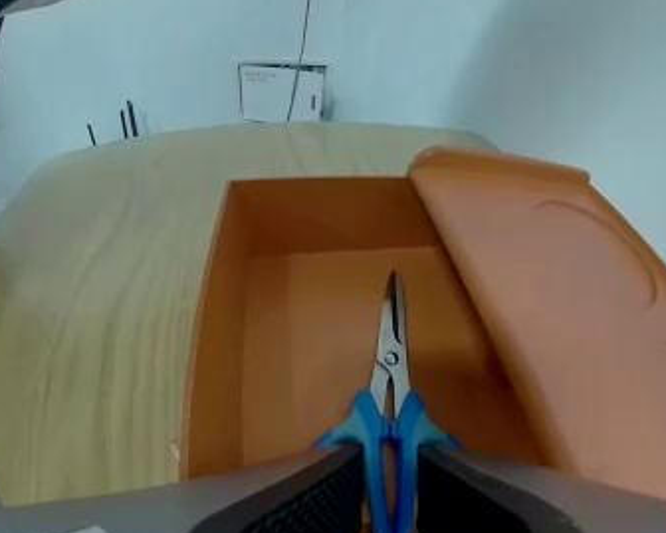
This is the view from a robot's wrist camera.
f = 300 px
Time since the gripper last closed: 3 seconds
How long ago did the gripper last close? The gripper last closed 3 seconds ago.
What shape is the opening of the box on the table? Roughly rectangular
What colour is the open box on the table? The open box is orange.
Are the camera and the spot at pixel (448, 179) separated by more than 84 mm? Yes.
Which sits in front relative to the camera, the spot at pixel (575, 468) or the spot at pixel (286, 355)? The spot at pixel (575, 468).
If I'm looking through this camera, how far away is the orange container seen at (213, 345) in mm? 110 mm.
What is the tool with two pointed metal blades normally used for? It is normally used for cutting things such as paper or thread.
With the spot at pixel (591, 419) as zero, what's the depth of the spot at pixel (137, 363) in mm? 72 mm.
